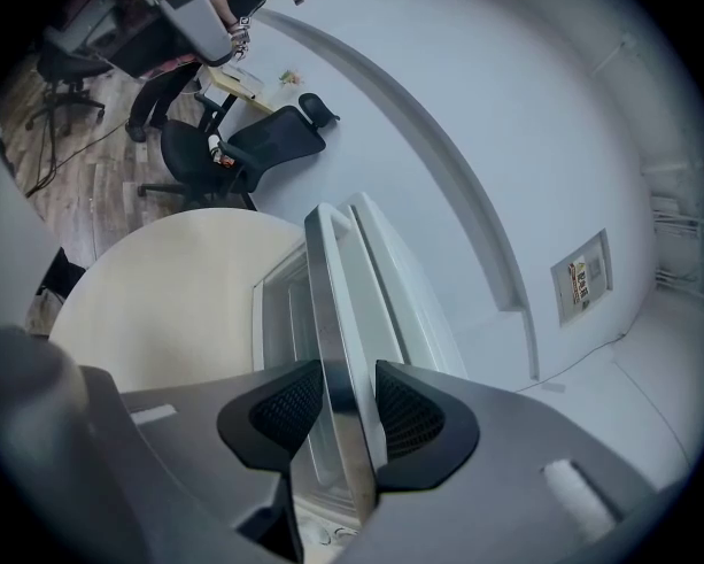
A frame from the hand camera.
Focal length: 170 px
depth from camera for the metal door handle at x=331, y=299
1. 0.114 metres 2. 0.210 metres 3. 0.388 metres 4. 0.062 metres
1
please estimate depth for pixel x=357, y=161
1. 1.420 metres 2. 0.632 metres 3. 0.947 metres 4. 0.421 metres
3
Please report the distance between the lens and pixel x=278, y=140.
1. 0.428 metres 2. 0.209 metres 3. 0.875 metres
3
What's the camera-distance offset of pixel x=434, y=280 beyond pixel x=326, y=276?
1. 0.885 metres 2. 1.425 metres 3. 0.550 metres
1
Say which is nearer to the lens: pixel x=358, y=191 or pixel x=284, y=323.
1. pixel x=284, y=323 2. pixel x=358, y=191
1
